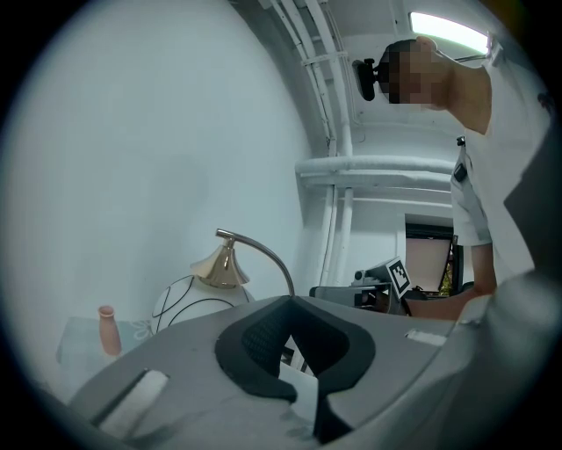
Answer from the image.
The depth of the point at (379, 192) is 137.9 centimeters.
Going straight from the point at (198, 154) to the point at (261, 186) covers 45.0 centimeters.
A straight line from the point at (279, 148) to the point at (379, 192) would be 128.3 centimeters long.
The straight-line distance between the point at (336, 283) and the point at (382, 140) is 197.0 centimeters.
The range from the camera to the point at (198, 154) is 45.8 centimeters.
